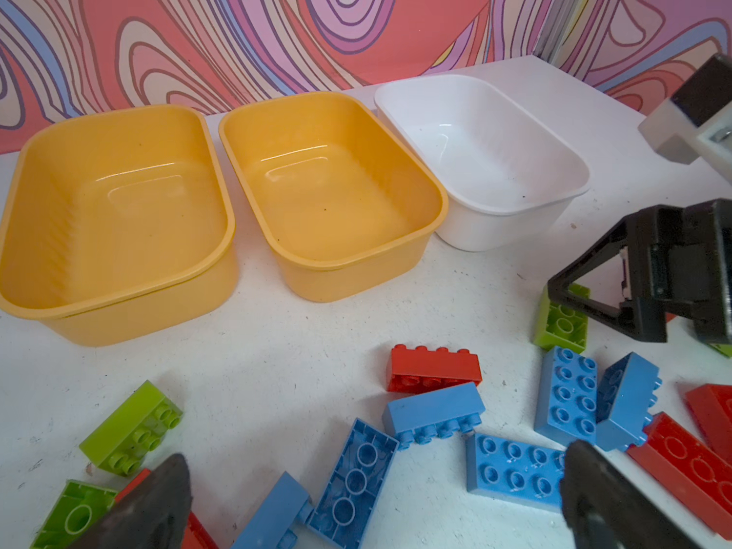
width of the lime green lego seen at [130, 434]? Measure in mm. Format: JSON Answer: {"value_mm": 33}
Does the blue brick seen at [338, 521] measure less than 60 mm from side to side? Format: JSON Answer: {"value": true}
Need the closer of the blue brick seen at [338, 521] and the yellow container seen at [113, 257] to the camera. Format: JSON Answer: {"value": "blue brick"}
